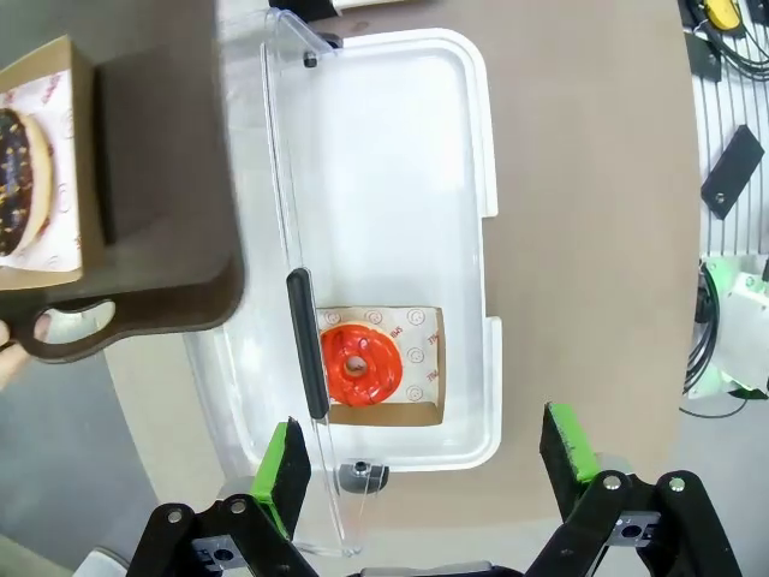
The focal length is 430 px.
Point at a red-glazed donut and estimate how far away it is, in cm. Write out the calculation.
Location: (362, 387)
Edges: (356, 324), (370, 405)
Apparent span = sqrt((370 - 356)**2 + (405 - 324)**2) = 82 px
True span ~ 8.6 cm
Distance = focal length * true span / apparent span = 430 * 8.6 / 82 = 45.1 cm
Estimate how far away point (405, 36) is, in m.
0.349
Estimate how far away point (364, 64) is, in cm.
37.2
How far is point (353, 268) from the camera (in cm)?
43.5
